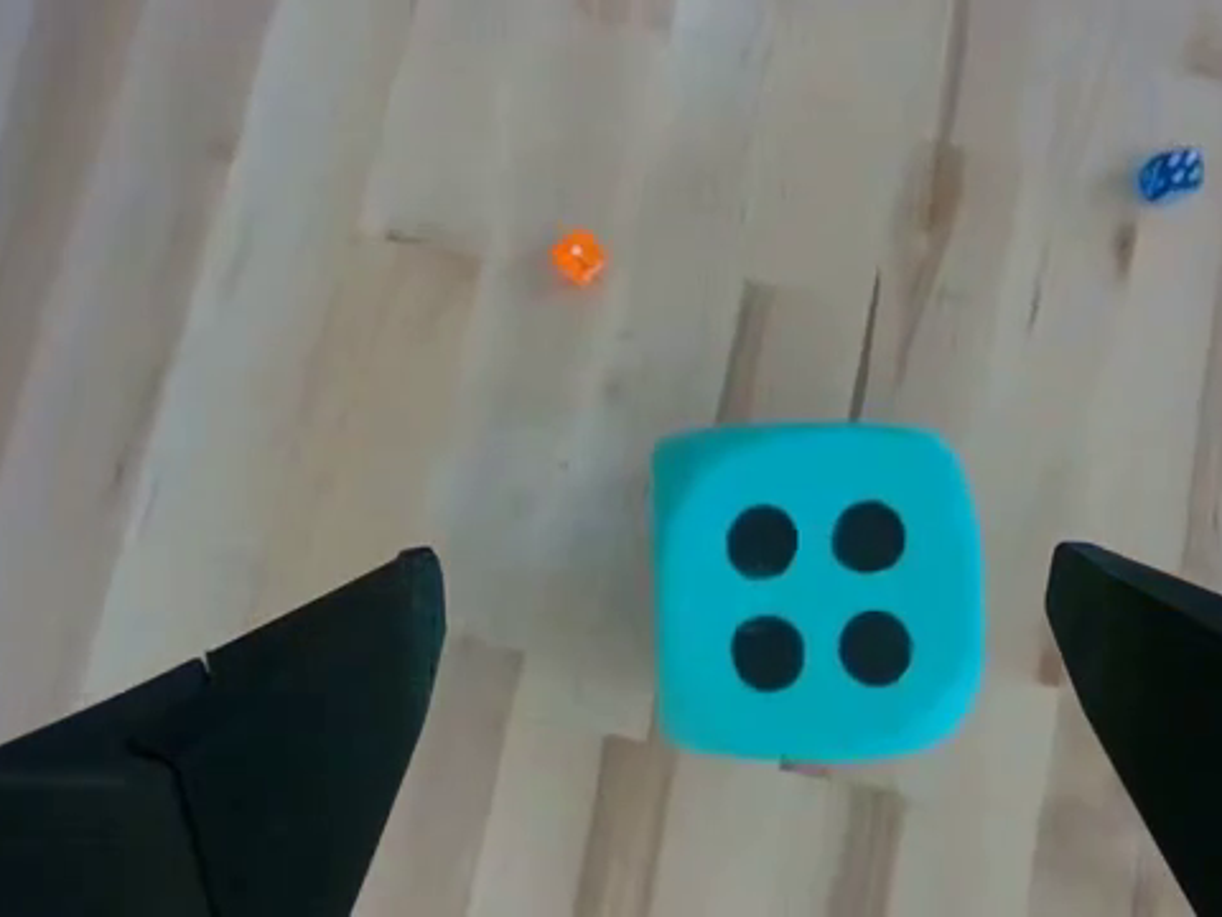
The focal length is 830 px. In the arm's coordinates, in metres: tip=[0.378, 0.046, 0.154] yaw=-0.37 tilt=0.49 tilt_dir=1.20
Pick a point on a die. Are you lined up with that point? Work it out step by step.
Die: at (815, 523)
Spot straight below the gripper: (736, 583)
Gap right in the picture ~ 0.018 m
Gap up in the picture ~ 0.014 m
Picture right, in the arm's axes = (cos(yaw), sin(yaw)) = (cos(-0.37), sin(-0.37)) = (0.932, -0.362)
Picture up, in the arm's axes = (-sin(yaw), cos(yaw)) = (0.362, 0.932)
Move = gap right * picture right + gap up * picture up = 0.018 * (0.932, -0.362) + 0.014 * (0.362, 0.932) = (0.022, 0.007) m
Target = tip + move = (0.378, 0.046) + (0.022, 0.007) = (0.400, 0.053) m
Length of the move = sqrt(0.022**2 + 0.007**2) = 0.023 m
Lined up (within 0.02 m)? 0.023 >= 0.02, so no
